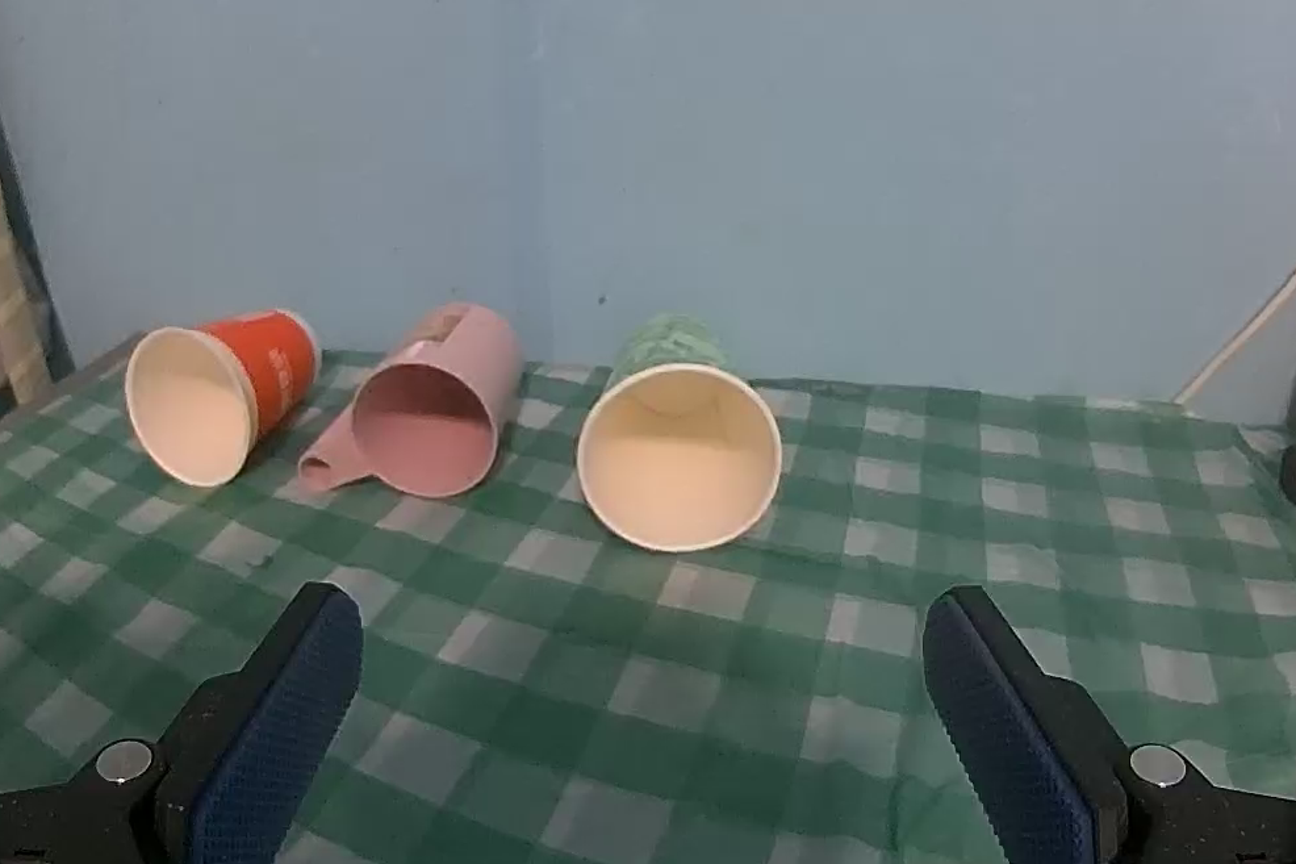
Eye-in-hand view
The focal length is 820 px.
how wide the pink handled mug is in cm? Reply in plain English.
A gripper closing on the pink handled mug needs an opening of about 8 cm.
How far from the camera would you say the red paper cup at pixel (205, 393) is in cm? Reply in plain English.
The red paper cup at pixel (205, 393) has a depth from the camera of 42 cm.
